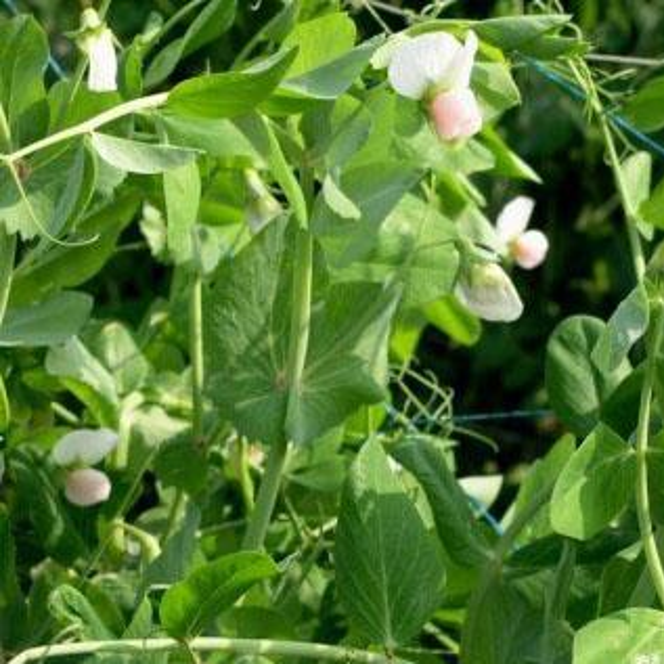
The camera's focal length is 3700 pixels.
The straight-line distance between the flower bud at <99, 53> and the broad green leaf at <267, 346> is 4.1 in.
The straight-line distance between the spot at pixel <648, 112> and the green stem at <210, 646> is 10.5 in.
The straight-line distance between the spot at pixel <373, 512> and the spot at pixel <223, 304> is 4.6 in.
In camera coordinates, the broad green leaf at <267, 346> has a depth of 44.3 in.
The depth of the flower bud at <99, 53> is 42.9 in.
